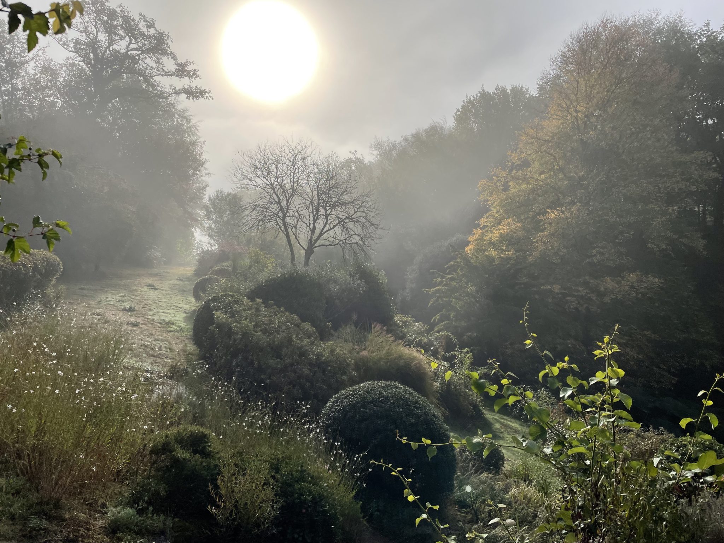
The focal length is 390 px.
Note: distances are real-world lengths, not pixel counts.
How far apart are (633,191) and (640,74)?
17.6 feet

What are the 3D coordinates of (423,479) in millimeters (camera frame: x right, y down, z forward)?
(824, 2785, 5223)

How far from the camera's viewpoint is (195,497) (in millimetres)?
3736

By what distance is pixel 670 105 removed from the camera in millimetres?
16031

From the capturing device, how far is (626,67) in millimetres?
15195

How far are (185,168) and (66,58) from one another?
8.61 meters

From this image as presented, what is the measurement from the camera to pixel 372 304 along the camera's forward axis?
15.6 m

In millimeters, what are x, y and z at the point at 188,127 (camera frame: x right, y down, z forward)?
(-14491, -12014, 32594)

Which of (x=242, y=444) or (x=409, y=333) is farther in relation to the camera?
(x=409, y=333)

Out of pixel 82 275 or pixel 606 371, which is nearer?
pixel 606 371

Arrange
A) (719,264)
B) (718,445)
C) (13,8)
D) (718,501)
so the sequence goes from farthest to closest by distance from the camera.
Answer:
(719,264) → (718,445) → (718,501) → (13,8)

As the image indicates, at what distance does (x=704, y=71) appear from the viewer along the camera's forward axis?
1802cm

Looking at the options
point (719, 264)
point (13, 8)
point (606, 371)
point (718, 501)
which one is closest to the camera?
point (13, 8)

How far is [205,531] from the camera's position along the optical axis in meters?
3.50

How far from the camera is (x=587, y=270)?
547 inches

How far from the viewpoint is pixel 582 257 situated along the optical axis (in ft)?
45.9

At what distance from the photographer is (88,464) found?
3451 millimetres

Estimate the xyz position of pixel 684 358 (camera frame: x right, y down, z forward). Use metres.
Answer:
(9.75, 2.62, 11.80)

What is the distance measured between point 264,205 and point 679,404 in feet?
55.5

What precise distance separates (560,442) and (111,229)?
2303 cm

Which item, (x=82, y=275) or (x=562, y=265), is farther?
(x=82, y=275)

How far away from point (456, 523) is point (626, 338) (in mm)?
9961

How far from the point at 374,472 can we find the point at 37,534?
12.0ft
